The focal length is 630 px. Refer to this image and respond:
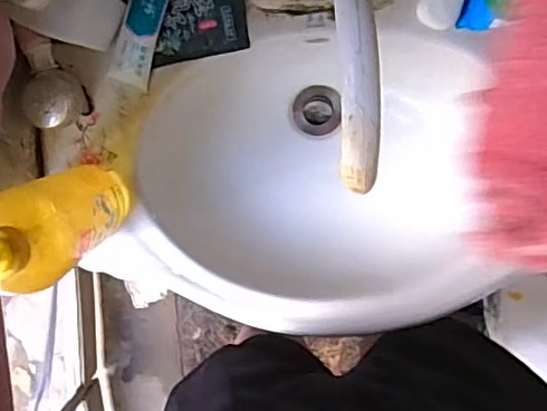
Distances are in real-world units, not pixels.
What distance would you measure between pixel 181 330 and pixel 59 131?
0.842m

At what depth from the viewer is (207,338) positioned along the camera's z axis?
4.646 ft

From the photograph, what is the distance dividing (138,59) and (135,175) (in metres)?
0.122

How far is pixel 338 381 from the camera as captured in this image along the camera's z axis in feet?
1.951

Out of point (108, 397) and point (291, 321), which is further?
point (108, 397)

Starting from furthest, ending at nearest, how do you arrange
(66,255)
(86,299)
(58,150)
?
(86,299), (58,150), (66,255)

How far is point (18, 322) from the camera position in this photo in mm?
1462

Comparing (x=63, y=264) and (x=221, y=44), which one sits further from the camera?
(x=221, y=44)

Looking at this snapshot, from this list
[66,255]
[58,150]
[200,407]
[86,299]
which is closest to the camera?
[66,255]

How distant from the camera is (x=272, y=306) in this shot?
664 millimetres

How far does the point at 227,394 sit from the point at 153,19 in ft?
1.180

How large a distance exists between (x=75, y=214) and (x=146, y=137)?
0.177 m

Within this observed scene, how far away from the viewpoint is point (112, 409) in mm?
1415

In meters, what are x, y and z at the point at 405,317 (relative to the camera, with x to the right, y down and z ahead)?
(0.125, 0.107, 0.638)

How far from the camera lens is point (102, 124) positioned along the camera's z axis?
639 millimetres

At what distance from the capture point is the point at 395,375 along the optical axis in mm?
602

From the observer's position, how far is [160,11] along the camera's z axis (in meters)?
0.599

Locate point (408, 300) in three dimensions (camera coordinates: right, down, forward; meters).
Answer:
(0.126, 0.090, 0.632)

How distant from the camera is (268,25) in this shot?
613 millimetres

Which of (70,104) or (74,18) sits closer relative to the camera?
(74,18)

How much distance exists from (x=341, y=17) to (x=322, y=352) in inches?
44.18

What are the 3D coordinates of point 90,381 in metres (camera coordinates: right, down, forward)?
(-0.398, 0.378, 1.343)
